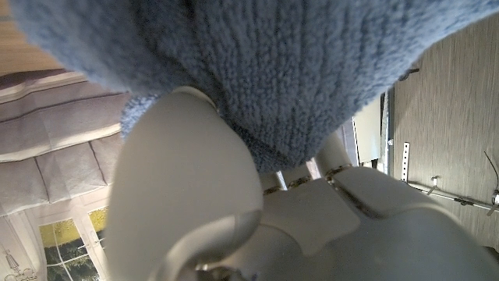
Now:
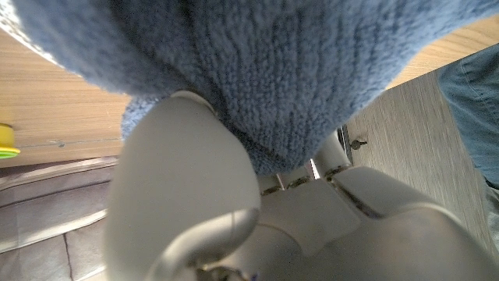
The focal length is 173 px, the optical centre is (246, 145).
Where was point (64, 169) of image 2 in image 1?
[74, 77]
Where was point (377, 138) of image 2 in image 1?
[436, 62]
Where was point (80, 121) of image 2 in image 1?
out of view
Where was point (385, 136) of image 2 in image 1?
[449, 58]
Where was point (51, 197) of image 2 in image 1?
[69, 106]
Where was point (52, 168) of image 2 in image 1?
[64, 75]
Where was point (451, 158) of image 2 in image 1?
out of view
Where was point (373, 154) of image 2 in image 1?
[424, 85]
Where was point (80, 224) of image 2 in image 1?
[102, 134]
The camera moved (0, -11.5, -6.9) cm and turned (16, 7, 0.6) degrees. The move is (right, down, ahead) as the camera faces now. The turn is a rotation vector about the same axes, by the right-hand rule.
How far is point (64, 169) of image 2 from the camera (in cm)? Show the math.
Same point in image 1: (74, 77)
Lens distortion: small, but non-square pixels can throw off triangulation
Depth ≈ 57.8 cm
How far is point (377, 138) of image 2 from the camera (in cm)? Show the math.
Same point in image 1: (436, 62)
Lens distortion: small, but non-square pixels can throw off triangulation
Depth ≈ 161.1 cm
